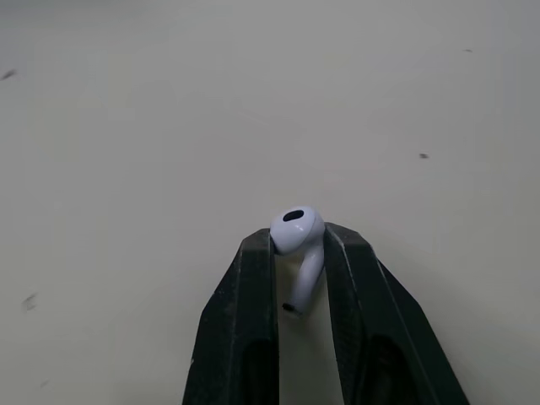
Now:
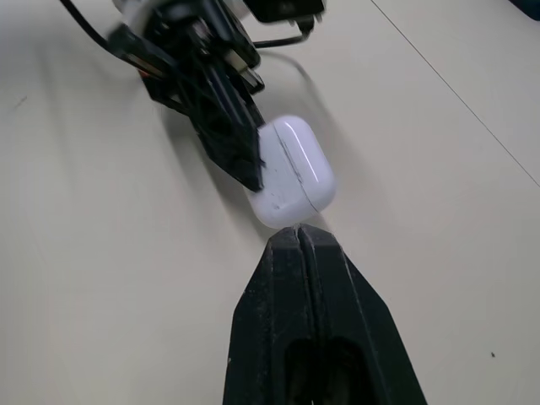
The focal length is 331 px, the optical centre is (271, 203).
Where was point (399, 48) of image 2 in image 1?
out of view
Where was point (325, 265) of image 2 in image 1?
on the gripper
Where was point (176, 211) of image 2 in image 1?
out of view
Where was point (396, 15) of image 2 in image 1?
out of view
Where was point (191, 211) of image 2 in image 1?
out of view
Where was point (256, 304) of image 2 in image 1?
on the gripper
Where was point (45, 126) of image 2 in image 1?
out of view
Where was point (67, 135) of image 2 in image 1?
out of view
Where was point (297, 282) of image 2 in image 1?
on the gripper
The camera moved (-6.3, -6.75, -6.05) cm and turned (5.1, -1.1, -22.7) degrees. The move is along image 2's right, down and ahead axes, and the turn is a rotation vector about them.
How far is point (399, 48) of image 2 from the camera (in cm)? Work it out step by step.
Same point in image 1: out of view, so can't triangulate
Estimated depth ~ 33.6 cm
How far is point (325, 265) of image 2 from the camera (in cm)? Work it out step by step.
Same point in image 1: it moves with the camera, so can't triangulate
Estimated depth ~ 7.1 cm
